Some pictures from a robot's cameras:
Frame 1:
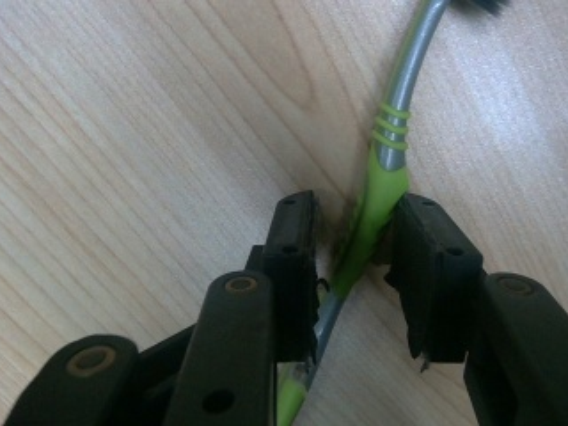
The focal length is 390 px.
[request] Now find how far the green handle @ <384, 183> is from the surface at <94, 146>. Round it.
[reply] 8 centimetres
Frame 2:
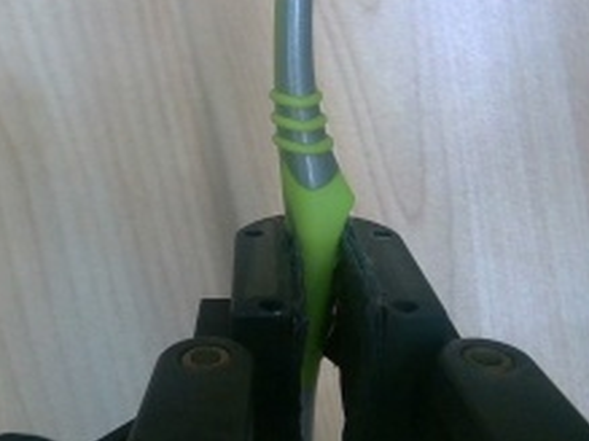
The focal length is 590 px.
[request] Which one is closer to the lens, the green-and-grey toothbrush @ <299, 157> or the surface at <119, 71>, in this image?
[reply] the green-and-grey toothbrush @ <299, 157>
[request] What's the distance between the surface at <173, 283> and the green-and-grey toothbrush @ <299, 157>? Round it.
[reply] 9 centimetres
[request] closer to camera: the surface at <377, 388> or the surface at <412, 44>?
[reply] the surface at <377, 388>
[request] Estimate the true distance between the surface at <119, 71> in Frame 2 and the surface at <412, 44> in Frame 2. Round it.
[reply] 8 centimetres
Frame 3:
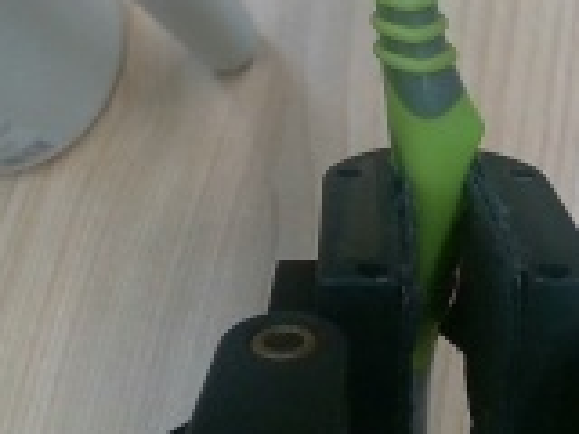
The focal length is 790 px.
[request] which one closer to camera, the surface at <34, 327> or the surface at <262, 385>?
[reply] the surface at <262, 385>
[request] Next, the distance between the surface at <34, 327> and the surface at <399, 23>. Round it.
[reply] 16 centimetres
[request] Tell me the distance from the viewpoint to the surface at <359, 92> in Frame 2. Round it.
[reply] 17 centimetres
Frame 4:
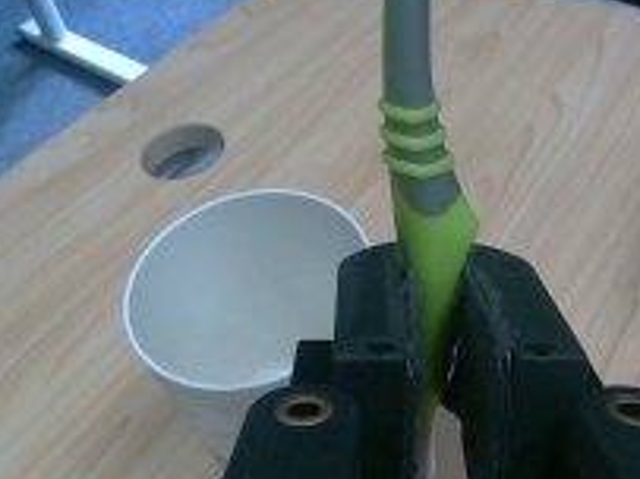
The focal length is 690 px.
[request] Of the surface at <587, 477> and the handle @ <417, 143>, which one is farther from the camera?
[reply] the handle @ <417, 143>
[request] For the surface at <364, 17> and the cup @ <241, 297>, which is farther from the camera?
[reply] the surface at <364, 17>
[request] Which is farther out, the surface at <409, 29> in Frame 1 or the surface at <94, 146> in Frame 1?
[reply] the surface at <94, 146> in Frame 1
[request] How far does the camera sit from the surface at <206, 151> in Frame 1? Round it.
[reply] 11 centimetres
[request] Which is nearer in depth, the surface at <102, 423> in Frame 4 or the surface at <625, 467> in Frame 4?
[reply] the surface at <625, 467> in Frame 4
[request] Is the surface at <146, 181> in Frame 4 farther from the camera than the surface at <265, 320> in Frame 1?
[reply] yes
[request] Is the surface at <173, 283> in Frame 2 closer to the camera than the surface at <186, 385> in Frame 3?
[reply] yes
